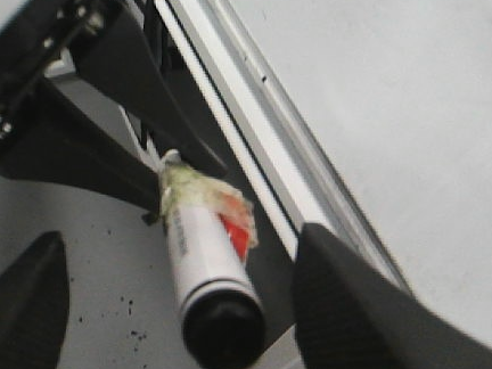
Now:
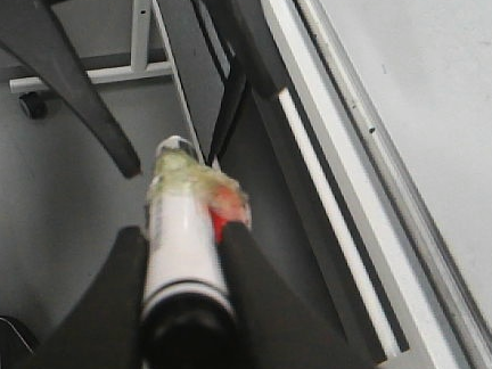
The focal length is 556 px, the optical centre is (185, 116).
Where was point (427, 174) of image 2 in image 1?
[315, 112]
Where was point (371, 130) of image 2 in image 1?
[263, 78]
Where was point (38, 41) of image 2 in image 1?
moved
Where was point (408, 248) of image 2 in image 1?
[315, 190]
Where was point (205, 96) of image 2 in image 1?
hidden
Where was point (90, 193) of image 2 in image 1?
[37, 194]
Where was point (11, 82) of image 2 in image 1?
out of view
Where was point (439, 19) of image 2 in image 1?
out of view
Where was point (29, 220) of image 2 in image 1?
out of view
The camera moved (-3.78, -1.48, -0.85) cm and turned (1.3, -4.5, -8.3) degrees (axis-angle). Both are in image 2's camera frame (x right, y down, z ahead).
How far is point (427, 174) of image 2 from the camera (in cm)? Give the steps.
Match in image 1: (315, 112)
Lens distortion: small
Without the rotation = (315, 112) rotated by (-1.3, 4.5, 8.3) degrees = (360, 147)
Disparity in x = 360 - 427 = -67 px
Pixels from centre = 360 - 185 = 175 px
Depth = (focal length * move right - pixels from centre * move ahead) / disparity = (556 * (-3.78) - 175 * (-0.85)) / (-67) = (-2101.68 - (-148.75)) / (-67) = -1952.93 / (-67) = 29.1 cm
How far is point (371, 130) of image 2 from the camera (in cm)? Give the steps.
Match in image 1: (263, 78)
Lens distortion: small
Without the rotation = (263, 78) rotated by (-1.3, 4.5, 8.3) degrees = (312, 105)
Disparity in x = 312 - 371 = -59 px
Pixels from centre = 312 - 185 = 127 px
Depth = (focal length * move right - pixels from centre * move ahead) / disparity = (556 * (-3.78) - 127 * (-0.85)) / (-59) = (-2101.68 - (-107.95)) / (-59) = -1993.73 / (-59) = 33.8 cm
